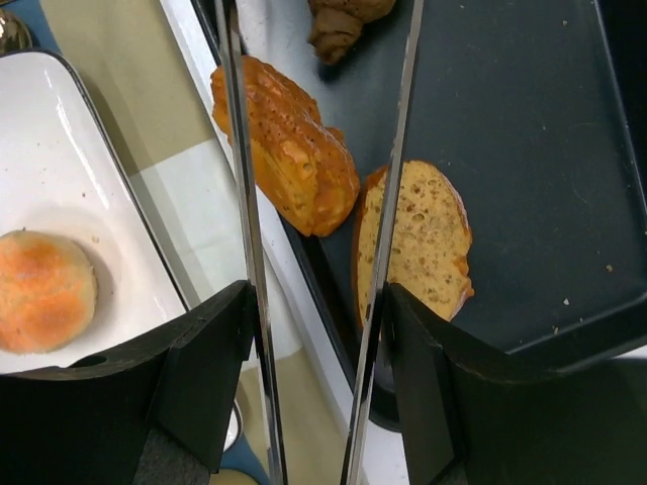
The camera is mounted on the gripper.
Operator: Sweeping your eyes left to right across the picture, which one do you see second, the long golden roll at 289,147 or the bread slice at 414,237?
Robot: the bread slice
Operator: To push the black tray at 526,152 off the nearer of the photo's left and right edges, which side of it do I poke, left or right?
Robot: left
Operator: Numbering the items starting from the image's right edge, which gets number 1, the bread slice at 414,237 or the long golden roll at 289,147?
Robot: the bread slice
Operator: If this photo were mirrored left to right, would the part of the black tray at 526,152 end up on the left half?
Robot: yes
